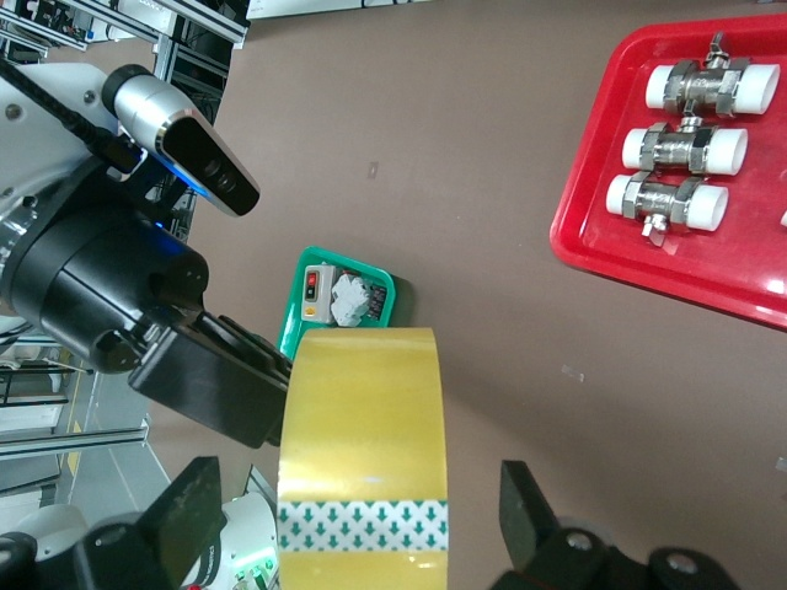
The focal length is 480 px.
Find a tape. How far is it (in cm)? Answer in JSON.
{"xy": [362, 464], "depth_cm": 16.6}
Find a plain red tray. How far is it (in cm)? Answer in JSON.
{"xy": [731, 269], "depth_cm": 45.5}
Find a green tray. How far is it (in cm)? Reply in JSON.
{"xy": [293, 326], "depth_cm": 91.6}
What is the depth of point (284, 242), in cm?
100.6
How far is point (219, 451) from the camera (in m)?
1.103
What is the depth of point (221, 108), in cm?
130.6
